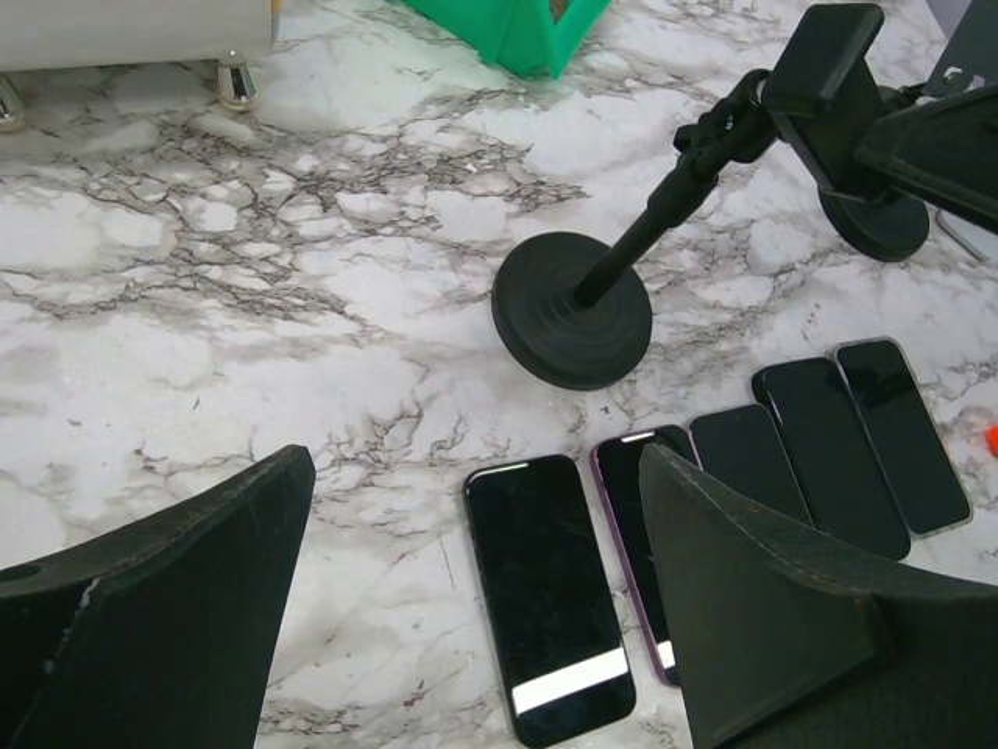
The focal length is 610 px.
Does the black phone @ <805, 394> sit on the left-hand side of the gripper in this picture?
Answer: no
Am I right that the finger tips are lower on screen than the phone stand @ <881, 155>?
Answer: yes
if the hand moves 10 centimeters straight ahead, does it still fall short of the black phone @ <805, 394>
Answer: yes
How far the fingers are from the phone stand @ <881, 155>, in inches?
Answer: 7.2 inches
